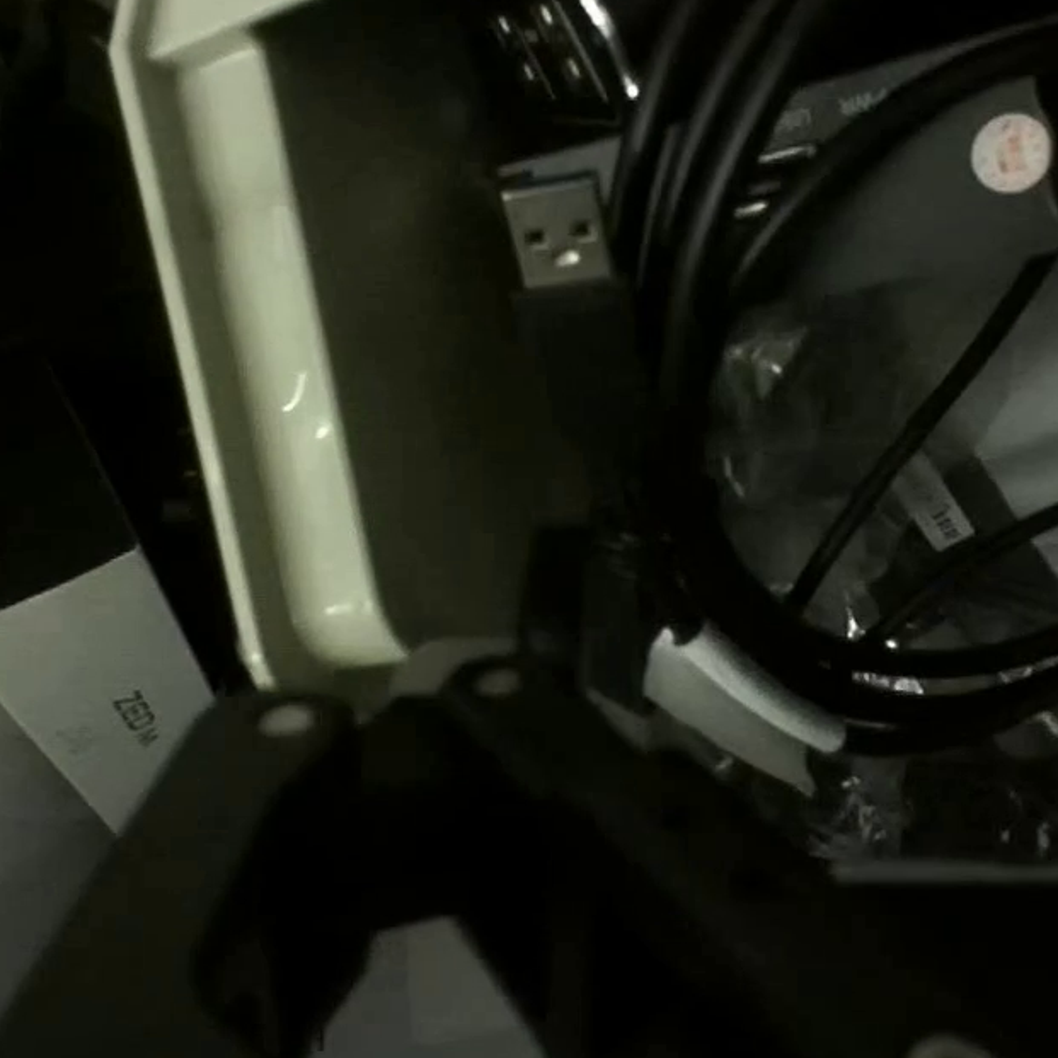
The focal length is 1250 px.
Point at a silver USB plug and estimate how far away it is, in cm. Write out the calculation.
Pixel: (561, 230)
Edge pixels: (547, 178), (564, 286)
Size in pixels = √((564 − 547)² + (286 − 178)²) = 109 px
Real size ≈ 1.5 cm
Depth = focal length × real size ÷ size in pixels = 1250 × 1.5 ÷ 109 = 17.2 cm
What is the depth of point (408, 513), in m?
0.189
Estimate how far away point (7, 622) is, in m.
0.276
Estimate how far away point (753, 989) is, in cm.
7.5
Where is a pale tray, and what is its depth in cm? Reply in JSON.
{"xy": [276, 368], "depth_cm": 17.6}
